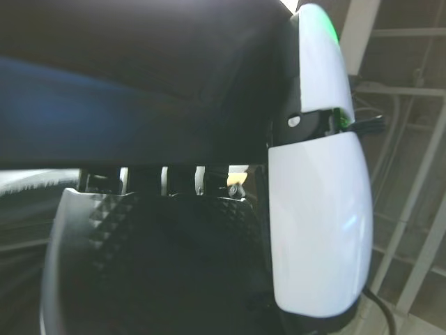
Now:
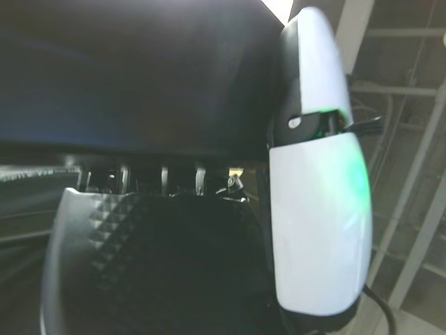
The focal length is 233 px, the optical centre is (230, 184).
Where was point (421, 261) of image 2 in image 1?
[430, 264]
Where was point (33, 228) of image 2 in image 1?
[39, 237]
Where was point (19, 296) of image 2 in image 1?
[25, 305]
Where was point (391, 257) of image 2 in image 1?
[399, 261]
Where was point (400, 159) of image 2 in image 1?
[408, 160]
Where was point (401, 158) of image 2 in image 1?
[408, 160]
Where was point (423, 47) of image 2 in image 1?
[430, 46]
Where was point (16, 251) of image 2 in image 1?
[22, 261]
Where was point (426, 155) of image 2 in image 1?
[435, 157]
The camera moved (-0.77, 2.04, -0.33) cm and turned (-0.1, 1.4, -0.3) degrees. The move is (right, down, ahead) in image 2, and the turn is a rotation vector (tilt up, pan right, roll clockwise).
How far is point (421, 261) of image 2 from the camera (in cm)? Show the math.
Same point in image 1: (430, 264)
Lens distortion: too large to triangulate
Depth ≈ 201.5 cm
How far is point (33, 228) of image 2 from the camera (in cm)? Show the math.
Same point in image 1: (39, 237)
Lens distortion: too large to triangulate
Depth ≈ 54.0 cm
